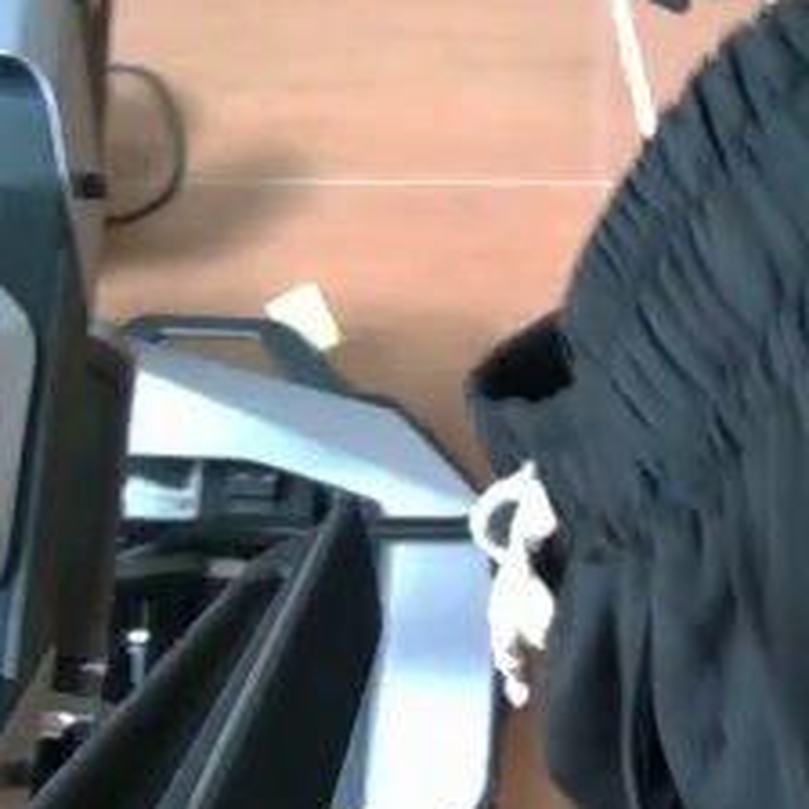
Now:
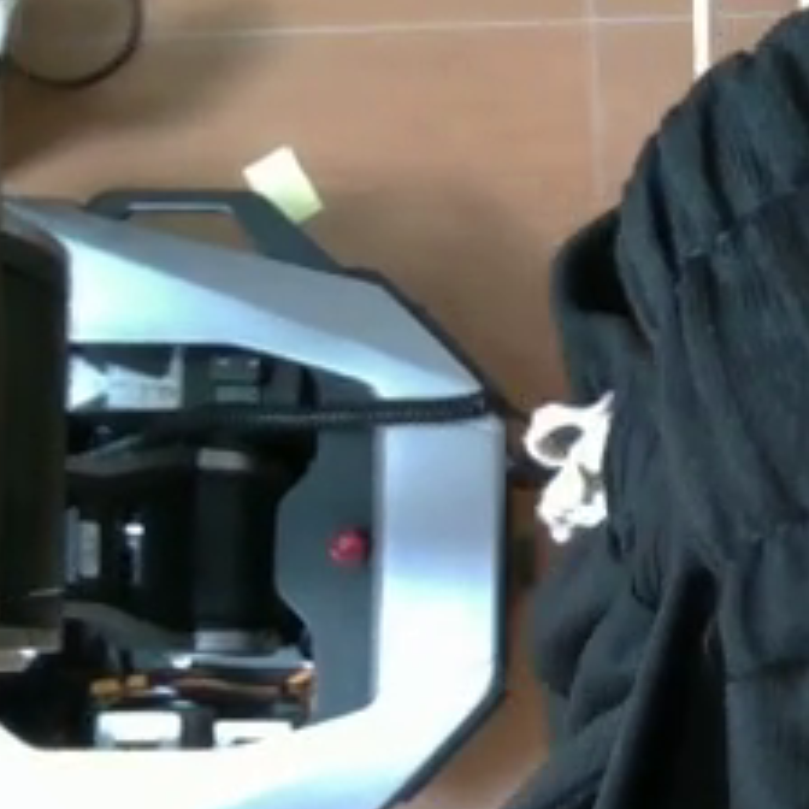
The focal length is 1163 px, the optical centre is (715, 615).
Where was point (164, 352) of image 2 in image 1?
[184, 465]
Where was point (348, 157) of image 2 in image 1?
[368, 294]
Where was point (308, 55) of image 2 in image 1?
[336, 203]
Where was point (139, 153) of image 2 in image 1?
[171, 284]
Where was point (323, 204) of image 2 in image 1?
[343, 335]
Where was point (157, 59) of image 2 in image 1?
[194, 202]
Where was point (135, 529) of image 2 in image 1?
[139, 635]
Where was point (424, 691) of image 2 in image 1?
[415, 804]
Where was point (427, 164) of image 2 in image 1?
[441, 305]
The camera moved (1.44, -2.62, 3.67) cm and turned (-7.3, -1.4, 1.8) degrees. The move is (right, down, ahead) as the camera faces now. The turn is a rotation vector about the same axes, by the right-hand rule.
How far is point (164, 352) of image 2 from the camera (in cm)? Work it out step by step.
In image 1: (184, 465)
Lens distortion: small
Without the rotation = (184, 465) rotated by (7.3, 1.4, -1.8) degrees = (199, 330)
Disparity in x = 199 - 164 = 35 px
Pixels from centre = 199 - 715 = -516 px
Depth = (focal length · move right - pixels from centre · move ahead) / disparity = (1163 · 1.44 - (-516) · 3.67) / 35 = (1674.72 - (-1893.72)) / 35 = 3568.44 / 35 = 102.0 cm
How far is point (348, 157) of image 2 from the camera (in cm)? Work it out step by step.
In image 1: (368, 294)
Lens distortion: small
Without the rotation = (368, 294) rotated by (7.3, 1.4, -1.8) degrees = (372, 142)
Disparity in x = 372 - 348 = 24 px
Pixels from centre = 372 - 715 = -343 px
Depth = (focal length · move right - pixels from centre · move ahead) / disparity = (1163 · 1.44 - (-343) · 3.67) / 24 = (1674.72 - (-1258.81)) / 24 = 2933.53 / 24 = 122.2 cm
